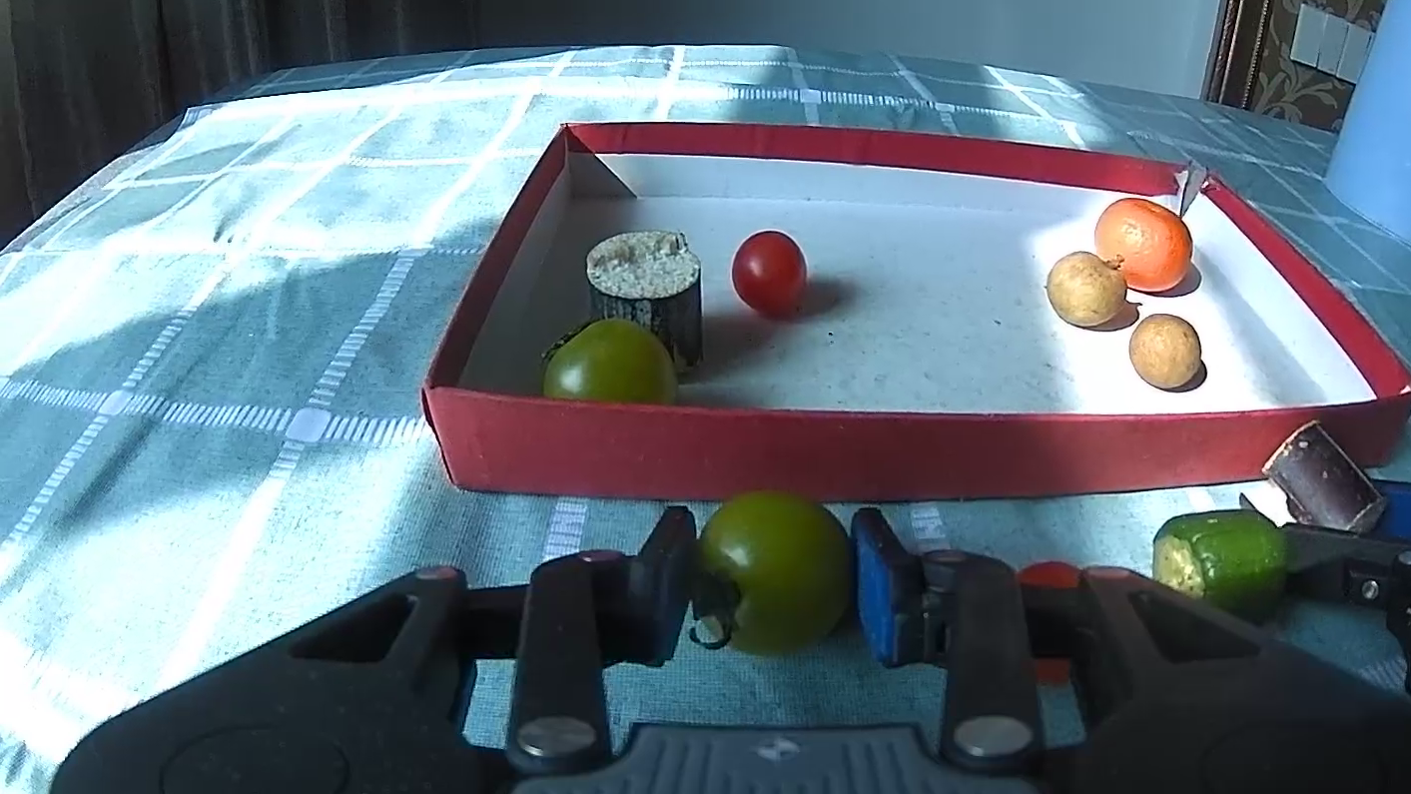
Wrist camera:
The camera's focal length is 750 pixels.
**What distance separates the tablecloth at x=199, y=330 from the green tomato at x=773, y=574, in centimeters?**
25

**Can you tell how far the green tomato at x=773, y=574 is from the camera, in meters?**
0.13

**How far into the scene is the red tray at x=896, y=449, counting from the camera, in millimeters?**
174

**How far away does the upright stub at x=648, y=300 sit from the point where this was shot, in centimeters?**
20

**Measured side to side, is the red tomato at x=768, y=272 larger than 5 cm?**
no

